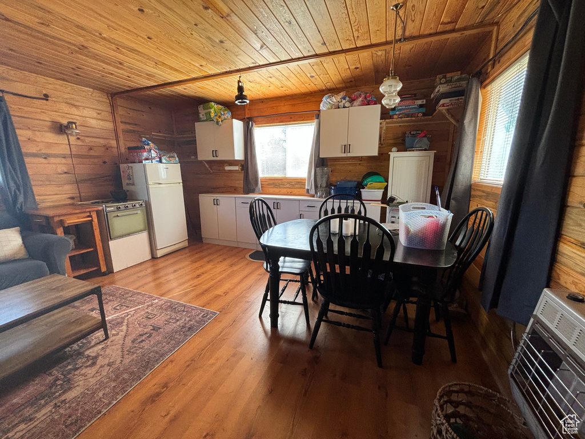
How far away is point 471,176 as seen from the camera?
2129mm

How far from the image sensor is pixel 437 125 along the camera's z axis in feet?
9.64

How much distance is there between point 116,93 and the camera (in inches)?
137

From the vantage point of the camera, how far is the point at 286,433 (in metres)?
1.12

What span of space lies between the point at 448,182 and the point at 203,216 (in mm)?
3604

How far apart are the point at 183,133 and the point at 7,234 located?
2953 millimetres

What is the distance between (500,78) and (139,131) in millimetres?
4744

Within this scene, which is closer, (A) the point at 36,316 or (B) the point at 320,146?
(A) the point at 36,316

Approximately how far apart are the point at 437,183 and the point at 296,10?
2564mm

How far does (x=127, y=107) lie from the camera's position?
3.71 meters

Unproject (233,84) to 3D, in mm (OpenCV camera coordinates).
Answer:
(-805, -1849, 3199)

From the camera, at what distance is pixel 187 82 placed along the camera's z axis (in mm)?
2998

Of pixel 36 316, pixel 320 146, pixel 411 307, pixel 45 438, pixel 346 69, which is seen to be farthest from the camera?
pixel 320 146

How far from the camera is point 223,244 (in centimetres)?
404

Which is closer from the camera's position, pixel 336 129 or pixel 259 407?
pixel 259 407

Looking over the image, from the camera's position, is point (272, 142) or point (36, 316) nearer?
point (36, 316)

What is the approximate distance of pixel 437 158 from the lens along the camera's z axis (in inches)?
119

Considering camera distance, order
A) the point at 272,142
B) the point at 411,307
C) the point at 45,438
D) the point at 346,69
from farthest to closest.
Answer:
1. the point at 272,142
2. the point at 346,69
3. the point at 411,307
4. the point at 45,438

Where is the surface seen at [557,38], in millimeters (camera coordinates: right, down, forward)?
(1158, -791, 1016)

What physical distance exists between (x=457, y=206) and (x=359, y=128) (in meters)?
1.53

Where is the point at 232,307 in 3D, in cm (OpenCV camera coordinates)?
(-56, 82, 216)

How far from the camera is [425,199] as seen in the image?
285 cm

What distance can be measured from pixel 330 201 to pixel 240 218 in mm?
1494
